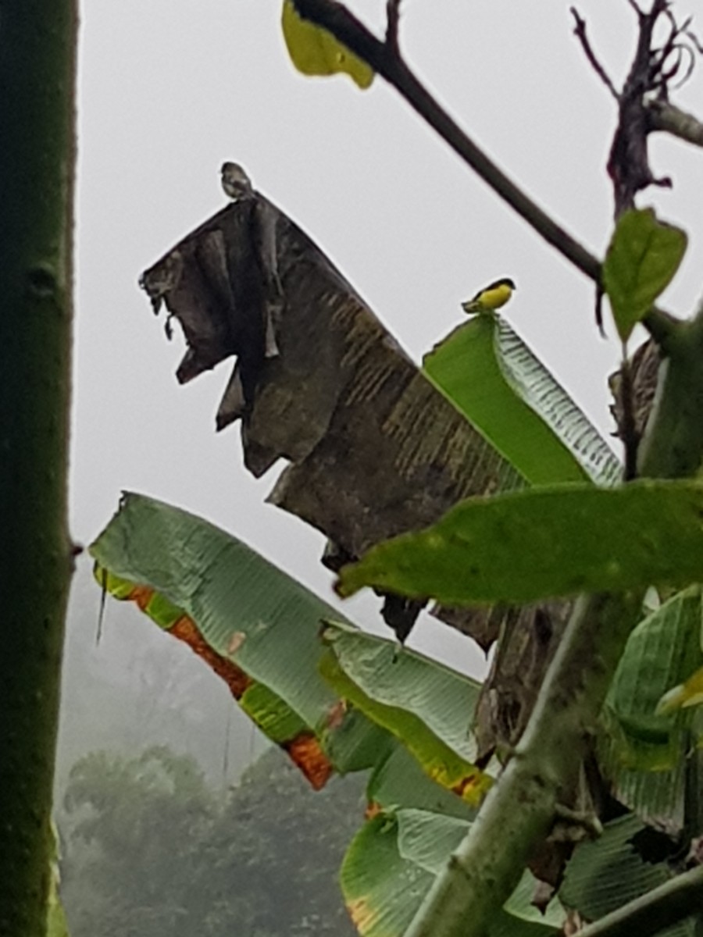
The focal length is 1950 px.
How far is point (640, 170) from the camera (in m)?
2.473
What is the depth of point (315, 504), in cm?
319.1
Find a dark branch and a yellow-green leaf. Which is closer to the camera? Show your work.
Dark branch: at (591, 53), depth ≈ 245.0 cm
Yellow-green leaf: at (639, 265), depth ≈ 195.2 cm
Compare the depths: 195.2 < 245.0
Closer: yellow-green leaf
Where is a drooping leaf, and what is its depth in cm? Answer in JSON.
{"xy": [239, 628], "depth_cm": 364.6}
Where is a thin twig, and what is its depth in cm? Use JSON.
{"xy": [628, 421], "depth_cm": 206.0}
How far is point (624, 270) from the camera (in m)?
1.954
